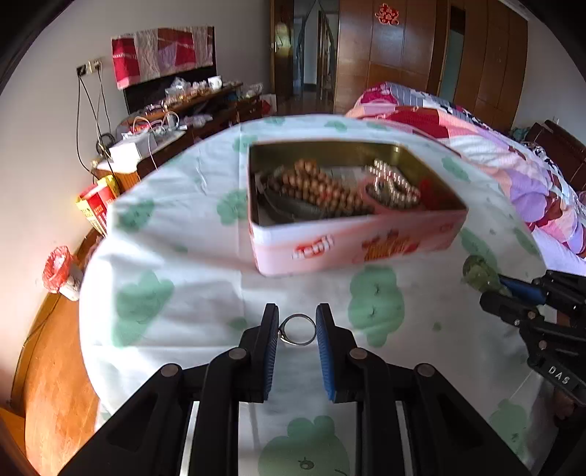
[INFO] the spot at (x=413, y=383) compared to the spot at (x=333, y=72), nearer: the spot at (x=413, y=383)
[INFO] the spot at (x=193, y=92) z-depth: 101 cm
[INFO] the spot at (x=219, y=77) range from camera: 111 cm
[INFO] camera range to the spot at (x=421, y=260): 18 cm
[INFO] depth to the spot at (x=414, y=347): 13 cm
